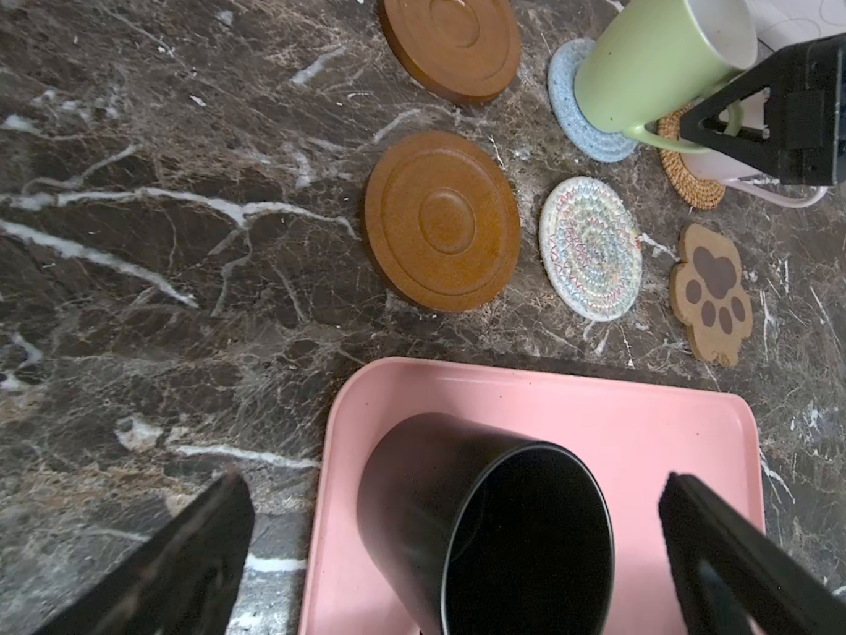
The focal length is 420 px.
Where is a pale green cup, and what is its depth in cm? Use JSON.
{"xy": [679, 41], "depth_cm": 25.6}
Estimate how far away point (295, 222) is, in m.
0.23
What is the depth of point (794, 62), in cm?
21.8
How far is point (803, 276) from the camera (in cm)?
49.6
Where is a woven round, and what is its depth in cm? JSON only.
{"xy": [588, 229], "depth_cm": 32.5}
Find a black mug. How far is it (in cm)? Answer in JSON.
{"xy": [452, 533], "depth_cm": 13.7}
